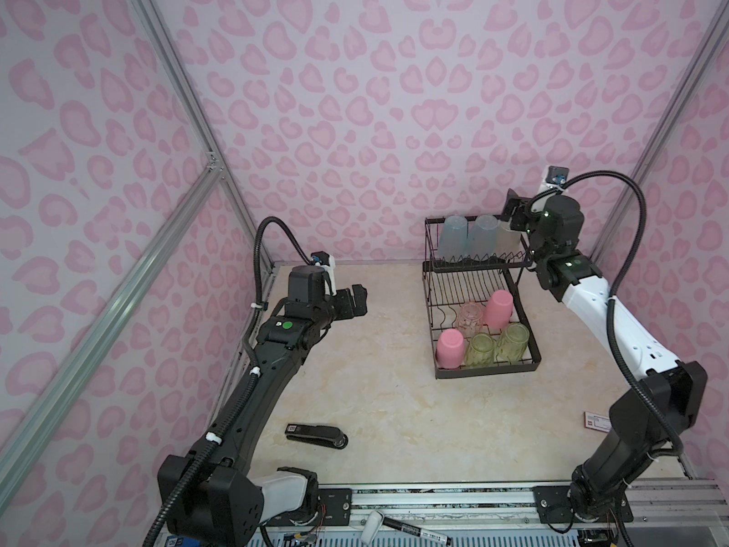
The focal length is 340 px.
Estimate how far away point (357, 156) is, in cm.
96.6
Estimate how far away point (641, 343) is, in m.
0.487
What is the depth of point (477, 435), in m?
0.851
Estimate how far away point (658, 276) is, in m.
0.961
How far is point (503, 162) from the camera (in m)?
0.986
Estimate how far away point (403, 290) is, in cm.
116.0
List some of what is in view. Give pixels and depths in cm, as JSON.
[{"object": "yellow-green cup", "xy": [510, 241], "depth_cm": 95.0}, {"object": "pink cup front", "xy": [451, 343], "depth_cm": 87.6}, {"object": "orange translucent cup", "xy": [470, 314], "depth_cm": 101.7}, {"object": "black wire dish rack", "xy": [479, 313], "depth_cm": 103.9}, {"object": "red white card", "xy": [602, 423], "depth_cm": 85.8}]
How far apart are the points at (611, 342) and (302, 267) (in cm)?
51.2
